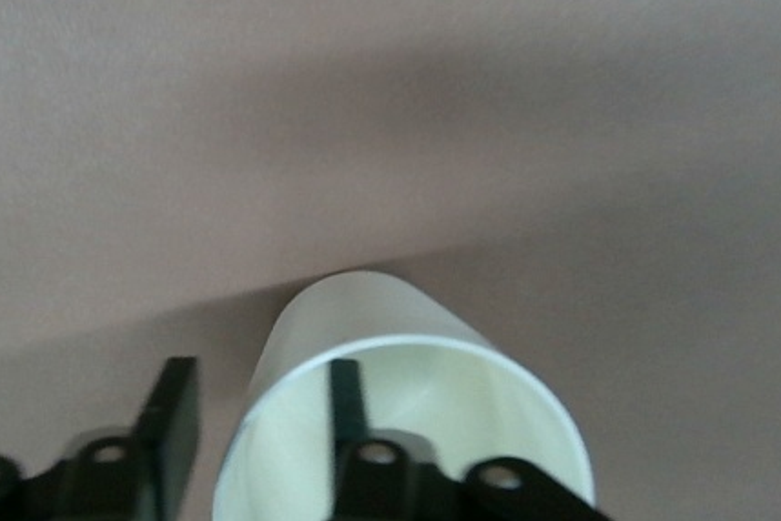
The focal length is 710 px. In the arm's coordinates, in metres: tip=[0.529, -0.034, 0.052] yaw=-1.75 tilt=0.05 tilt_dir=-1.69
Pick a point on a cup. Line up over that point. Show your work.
Cup: at (437, 385)
Going straight down, the gripper lands at: (263, 342)
Gap right in the picture ≈ 0.054 m
Gap up in the picture ≈ -0.014 m
Picture right, in the arm's axes = (cos(yaw), sin(yaw)) = (cos(-1.75), sin(-1.75)) = (-0.178, -0.984)
Picture up, in the arm's axes = (-sin(yaw), cos(yaw)) = (0.984, -0.178)
Move = gap right × picture right + gap up × picture up = 0.054 × (-0.178, -0.984) + (-0.014) × (0.984, -0.178) = (-0.023, -0.051) m
New position = tip + move = (0.529, -0.034) + (-0.023, -0.051) = (0.506, -0.085) m
Distance to move = √((-0.023)² + (-0.051)²) = 0.056 m
Lined up already (within 0.02 m)? 0.056 ≥ 0.02, so no
